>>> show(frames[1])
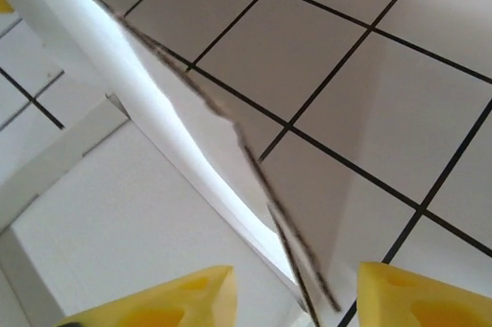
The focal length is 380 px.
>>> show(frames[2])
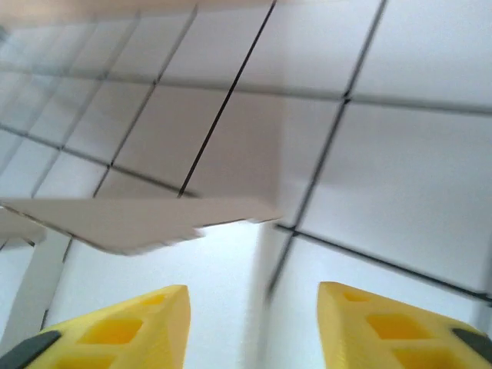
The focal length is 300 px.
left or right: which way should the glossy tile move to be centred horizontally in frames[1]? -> left
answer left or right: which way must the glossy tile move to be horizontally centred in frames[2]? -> left
